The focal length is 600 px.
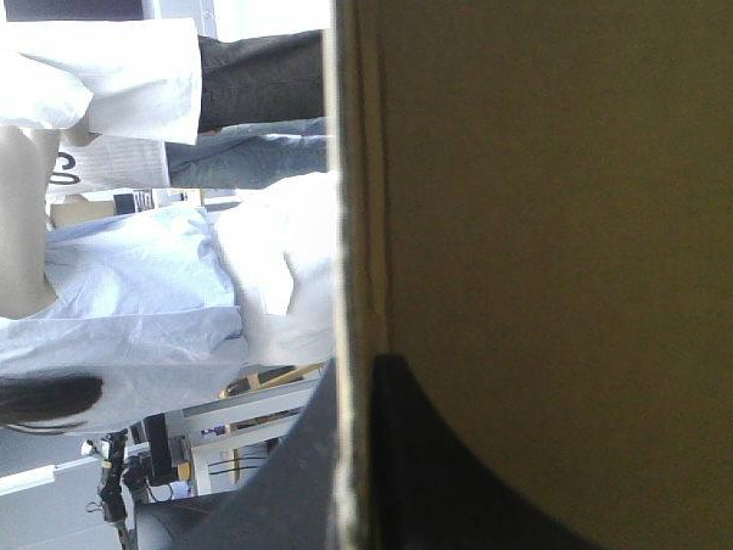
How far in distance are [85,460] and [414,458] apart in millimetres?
2370

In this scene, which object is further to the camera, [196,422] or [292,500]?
[196,422]

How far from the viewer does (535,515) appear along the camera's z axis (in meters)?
0.068

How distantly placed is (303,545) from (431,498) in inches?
0.67

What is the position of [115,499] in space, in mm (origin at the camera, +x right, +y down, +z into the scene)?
(-780, 696, 1923)

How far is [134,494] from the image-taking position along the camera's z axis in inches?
76.07

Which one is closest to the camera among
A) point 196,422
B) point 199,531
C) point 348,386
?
point 199,531

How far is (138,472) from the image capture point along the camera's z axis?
1927mm

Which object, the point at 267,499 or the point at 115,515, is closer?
the point at 267,499

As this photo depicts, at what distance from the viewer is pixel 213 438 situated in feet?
6.342

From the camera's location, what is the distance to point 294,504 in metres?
0.071

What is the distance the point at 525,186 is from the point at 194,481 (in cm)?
190.6

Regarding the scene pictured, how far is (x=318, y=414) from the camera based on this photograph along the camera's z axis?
9.4 centimetres

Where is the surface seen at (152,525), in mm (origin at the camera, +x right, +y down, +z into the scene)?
(-474, 555, 1378)

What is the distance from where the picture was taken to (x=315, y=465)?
0.080 metres

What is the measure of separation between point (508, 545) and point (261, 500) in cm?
2.8

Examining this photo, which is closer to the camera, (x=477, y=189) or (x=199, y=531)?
(x=199, y=531)

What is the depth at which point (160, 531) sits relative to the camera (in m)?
1.360

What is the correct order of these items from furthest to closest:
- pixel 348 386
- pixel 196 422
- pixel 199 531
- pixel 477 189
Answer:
pixel 196 422
pixel 477 189
pixel 348 386
pixel 199 531

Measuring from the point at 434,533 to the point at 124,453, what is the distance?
212.5 cm

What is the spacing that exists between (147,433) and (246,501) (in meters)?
1.829

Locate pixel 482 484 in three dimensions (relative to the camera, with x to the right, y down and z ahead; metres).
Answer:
(0.014, 0.025, 0.075)

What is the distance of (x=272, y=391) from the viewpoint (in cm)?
199.6
